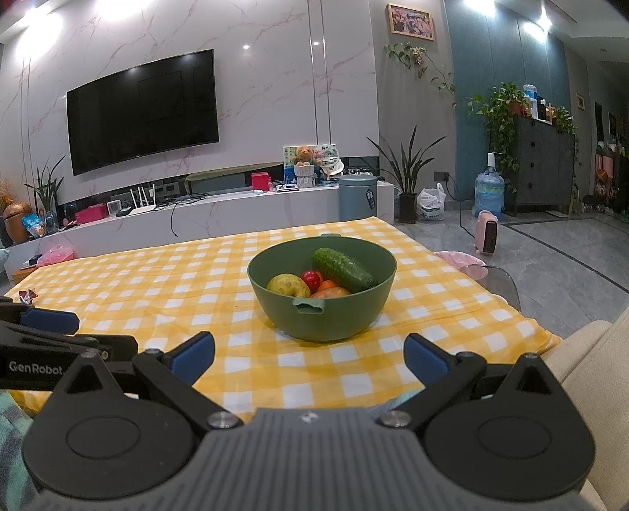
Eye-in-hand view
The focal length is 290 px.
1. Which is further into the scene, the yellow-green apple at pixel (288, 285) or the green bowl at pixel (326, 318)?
The farther one is the yellow-green apple.
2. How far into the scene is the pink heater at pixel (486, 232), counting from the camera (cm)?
Approximately 146.3 cm.
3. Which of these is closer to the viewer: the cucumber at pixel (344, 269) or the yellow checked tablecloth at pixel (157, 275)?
The cucumber is in front.
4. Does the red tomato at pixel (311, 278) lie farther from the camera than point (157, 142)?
no
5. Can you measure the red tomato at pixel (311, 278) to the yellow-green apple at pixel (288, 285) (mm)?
~54 mm
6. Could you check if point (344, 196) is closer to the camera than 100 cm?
no
